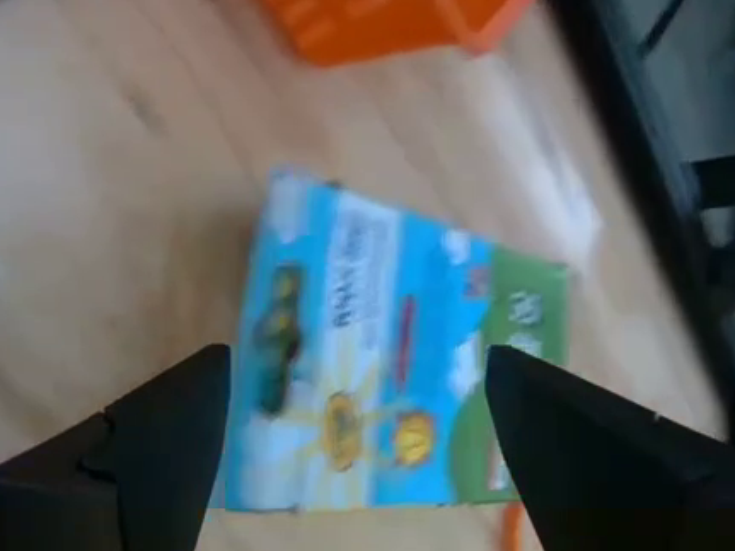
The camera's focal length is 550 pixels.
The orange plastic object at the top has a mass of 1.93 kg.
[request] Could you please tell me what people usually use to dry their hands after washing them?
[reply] A towel.
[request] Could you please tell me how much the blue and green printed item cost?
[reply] I'm sorry, but the photo doesn't show what it cost.
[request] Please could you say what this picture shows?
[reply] It shows a blurry close-up of a colourful printed item on a light wooden surface, with a gripper's two dark fingers in front of it.
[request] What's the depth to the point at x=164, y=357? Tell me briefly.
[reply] Depth: 5 inches.
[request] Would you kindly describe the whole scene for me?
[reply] A flat, colourful printed item in blue, green and white lies on a pale wooden surface, between two dark gripper fingers. Part of an orange plastic object is visible at the top, and a dark edge runs down the right side. The picture is rather blurry.
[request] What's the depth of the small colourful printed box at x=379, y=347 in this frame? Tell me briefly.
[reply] About 5 inches.
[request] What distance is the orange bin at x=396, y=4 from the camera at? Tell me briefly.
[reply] Roughly 5 inches.
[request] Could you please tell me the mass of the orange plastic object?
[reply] Its mass is 1.93 kg.
